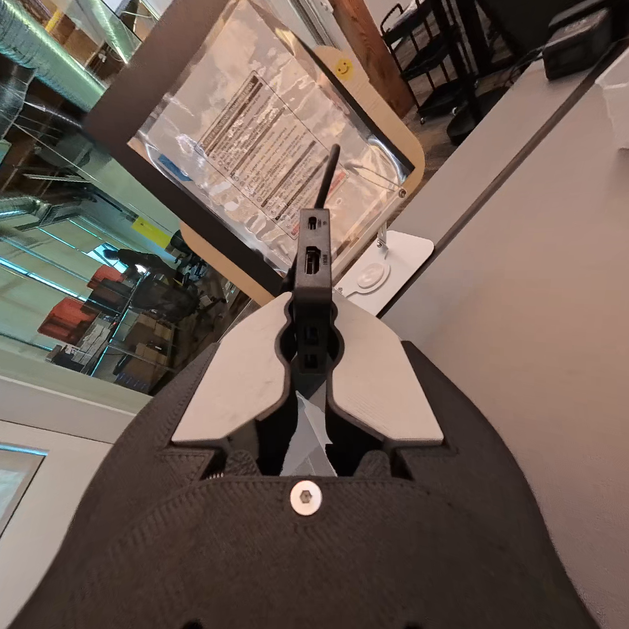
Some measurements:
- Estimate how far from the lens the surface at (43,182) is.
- About 457.7 cm from the camera.
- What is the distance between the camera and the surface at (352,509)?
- Close to 4.8 cm.
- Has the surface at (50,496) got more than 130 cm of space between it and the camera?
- yes
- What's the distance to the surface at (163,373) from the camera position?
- 336.7 cm from the camera.
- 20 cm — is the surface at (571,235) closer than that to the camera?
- no
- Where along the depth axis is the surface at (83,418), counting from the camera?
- Looks like 256.7 cm.
